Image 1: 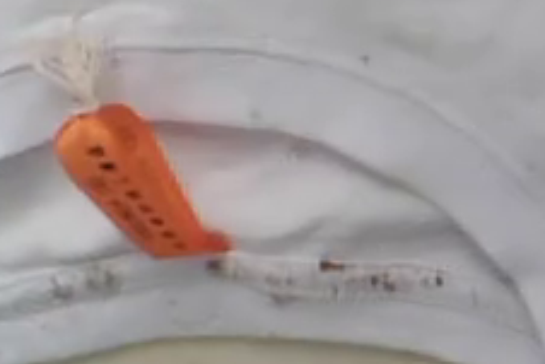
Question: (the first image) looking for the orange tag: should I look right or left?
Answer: left

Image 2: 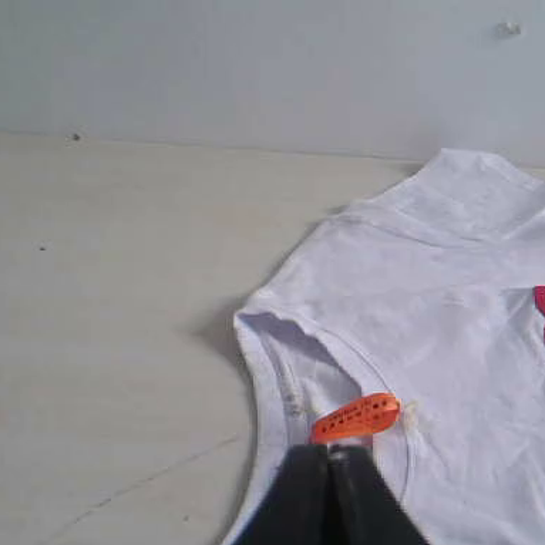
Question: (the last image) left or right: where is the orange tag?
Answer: right

